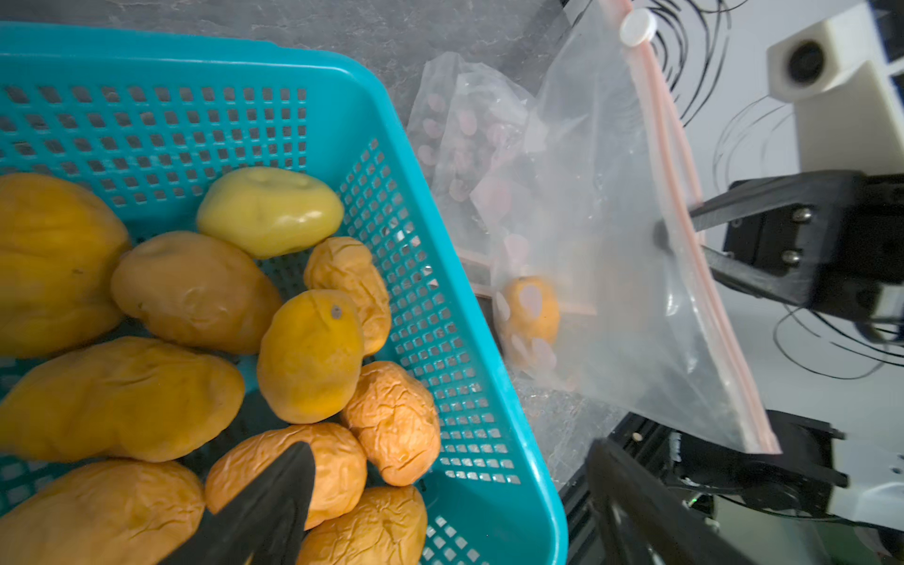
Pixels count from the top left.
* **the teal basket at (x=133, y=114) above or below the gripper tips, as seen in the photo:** above
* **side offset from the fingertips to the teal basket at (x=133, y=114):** left: 17.3cm
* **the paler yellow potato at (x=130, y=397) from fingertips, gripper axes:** left: 15.5cm, down: 2.7cm, forward: 5.2cm
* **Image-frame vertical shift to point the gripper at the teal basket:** up
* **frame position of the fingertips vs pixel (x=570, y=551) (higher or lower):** higher
